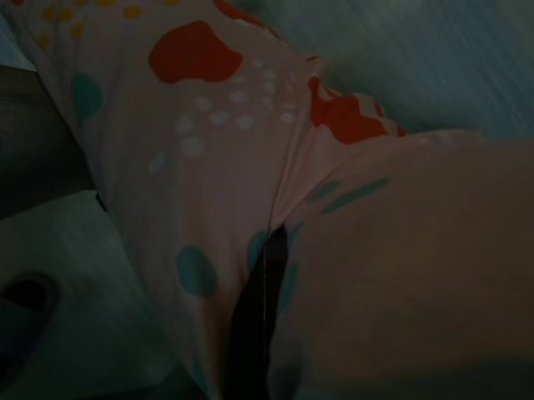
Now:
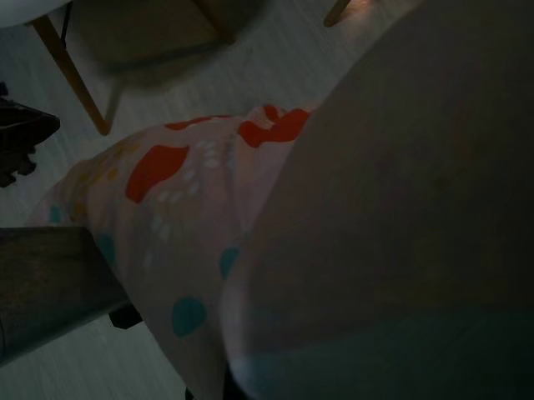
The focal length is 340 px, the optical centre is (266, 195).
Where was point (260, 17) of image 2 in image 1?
out of view
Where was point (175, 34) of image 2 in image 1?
out of view
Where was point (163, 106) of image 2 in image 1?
out of view
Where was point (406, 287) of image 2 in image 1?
on the gripper
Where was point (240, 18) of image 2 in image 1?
out of view
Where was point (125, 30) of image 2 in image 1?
out of view
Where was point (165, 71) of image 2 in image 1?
out of view
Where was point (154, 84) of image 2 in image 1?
out of view
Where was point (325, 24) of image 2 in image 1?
out of view
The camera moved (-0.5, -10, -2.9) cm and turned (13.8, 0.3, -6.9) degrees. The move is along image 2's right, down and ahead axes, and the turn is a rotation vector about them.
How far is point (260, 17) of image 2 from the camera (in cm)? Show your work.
Match in image 1: out of view, so can't triangulate
Depth by eye ≈ 79.3 cm
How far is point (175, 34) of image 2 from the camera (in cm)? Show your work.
Match in image 1: out of view, so can't triangulate
Depth by eye ≈ 78.3 cm
